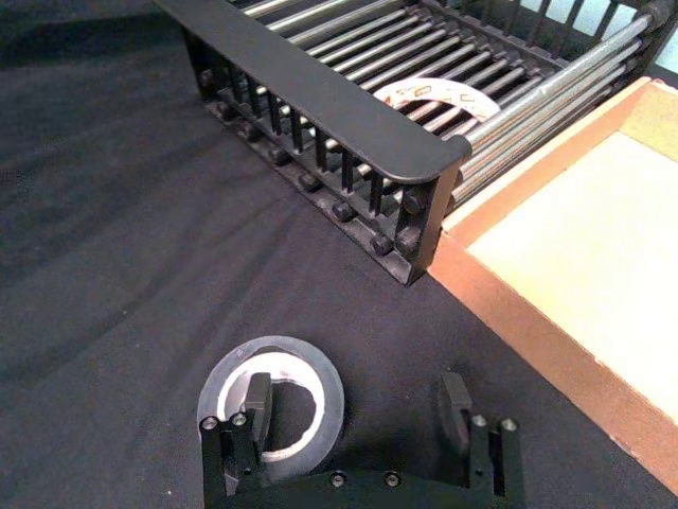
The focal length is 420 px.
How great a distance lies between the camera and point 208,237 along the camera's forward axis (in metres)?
0.246

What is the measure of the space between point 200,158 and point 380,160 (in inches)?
6.89

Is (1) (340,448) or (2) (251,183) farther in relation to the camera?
(2) (251,183)

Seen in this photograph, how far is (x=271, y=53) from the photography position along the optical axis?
198mm

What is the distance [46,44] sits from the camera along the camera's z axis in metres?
0.379

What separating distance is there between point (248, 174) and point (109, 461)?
178mm

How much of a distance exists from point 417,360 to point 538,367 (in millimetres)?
56

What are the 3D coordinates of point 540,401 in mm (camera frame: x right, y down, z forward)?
(91, 64, 188)

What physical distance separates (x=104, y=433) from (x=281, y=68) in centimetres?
18.2

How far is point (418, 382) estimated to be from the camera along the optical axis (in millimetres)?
194

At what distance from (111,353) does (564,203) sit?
0.269 meters

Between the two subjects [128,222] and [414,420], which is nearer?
[414,420]

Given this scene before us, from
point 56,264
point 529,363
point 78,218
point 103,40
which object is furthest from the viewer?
point 103,40

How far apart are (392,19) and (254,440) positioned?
14.54 inches

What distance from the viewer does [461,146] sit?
0.562 ft

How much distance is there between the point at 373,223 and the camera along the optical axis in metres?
0.227

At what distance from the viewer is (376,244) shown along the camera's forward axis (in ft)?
0.737

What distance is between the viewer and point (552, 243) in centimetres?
23.9

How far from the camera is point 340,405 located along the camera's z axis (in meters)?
0.166

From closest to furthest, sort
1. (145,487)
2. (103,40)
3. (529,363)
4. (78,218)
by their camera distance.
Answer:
(145,487) < (529,363) < (78,218) < (103,40)

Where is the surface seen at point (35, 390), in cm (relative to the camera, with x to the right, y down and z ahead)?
(-14.4, 6.1, 19.4)

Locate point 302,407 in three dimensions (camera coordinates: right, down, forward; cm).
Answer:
(-1.7, 6.6, 18.6)

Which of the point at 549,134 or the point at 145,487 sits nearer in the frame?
the point at 145,487
